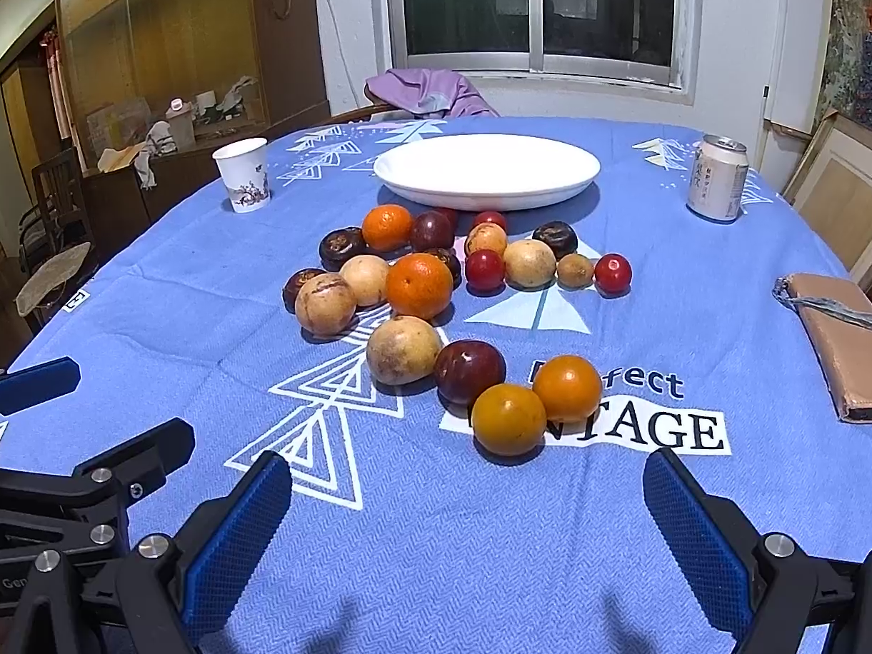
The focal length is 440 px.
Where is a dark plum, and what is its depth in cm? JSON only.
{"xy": [468, 371], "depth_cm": 23.5}
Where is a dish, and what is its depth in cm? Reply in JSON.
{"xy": [487, 172], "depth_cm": 52.7}
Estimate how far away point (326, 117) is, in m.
1.50
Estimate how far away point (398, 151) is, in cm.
52.4
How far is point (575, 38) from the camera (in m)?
1.34
